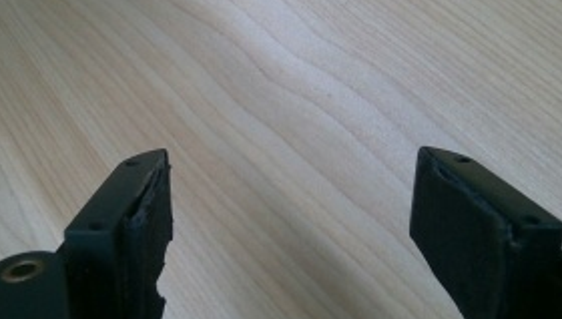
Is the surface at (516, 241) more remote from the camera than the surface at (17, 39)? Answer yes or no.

No

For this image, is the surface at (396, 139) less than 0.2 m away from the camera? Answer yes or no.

Yes

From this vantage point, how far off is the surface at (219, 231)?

0.154 m

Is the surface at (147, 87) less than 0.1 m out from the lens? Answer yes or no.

No

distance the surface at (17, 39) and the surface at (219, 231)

0.121 m

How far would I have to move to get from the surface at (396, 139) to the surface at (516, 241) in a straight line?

0.095 m

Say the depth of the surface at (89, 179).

0.160 m

